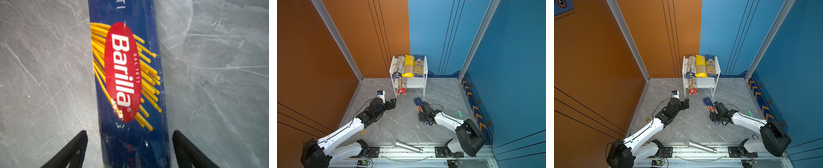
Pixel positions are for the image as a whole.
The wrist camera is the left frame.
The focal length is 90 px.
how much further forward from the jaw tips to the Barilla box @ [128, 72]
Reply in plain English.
I'd say 1.6 cm.
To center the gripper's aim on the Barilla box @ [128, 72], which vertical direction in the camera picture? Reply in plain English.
Nudge it up.
